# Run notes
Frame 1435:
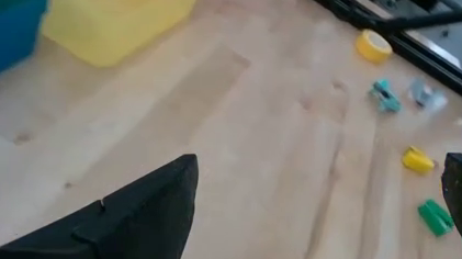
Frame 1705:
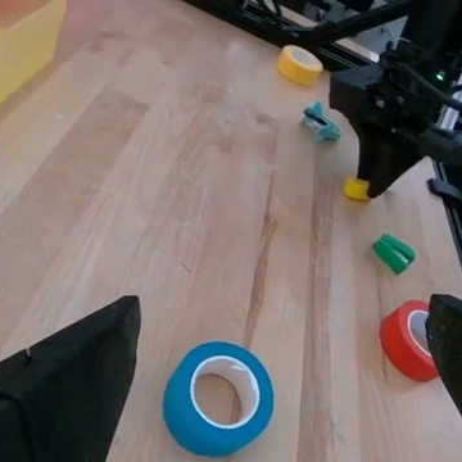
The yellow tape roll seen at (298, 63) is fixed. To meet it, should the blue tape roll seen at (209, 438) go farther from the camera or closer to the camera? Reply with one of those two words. farther
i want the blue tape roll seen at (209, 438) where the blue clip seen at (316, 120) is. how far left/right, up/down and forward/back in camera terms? right: 10.8 cm; up: 24.8 cm; forward: 28.4 cm
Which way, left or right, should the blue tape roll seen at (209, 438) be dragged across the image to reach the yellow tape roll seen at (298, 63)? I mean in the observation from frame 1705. right
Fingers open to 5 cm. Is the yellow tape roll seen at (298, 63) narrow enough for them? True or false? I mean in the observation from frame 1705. false
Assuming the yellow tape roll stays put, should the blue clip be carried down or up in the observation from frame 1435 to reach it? up
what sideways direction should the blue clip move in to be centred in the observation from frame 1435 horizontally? left
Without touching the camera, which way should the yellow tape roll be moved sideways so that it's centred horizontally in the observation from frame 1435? left
